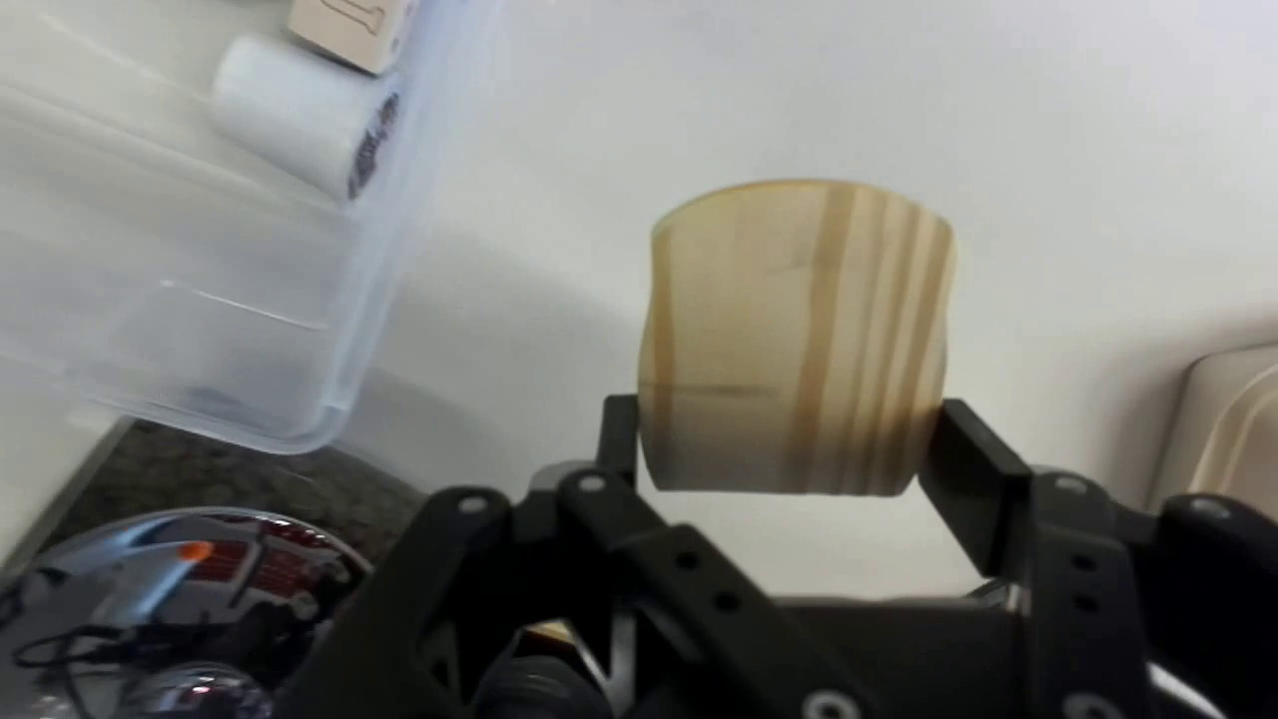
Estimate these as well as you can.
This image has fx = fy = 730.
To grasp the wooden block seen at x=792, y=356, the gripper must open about 6.0 centimetres.
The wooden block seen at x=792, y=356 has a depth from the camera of 14.4 centimetres.
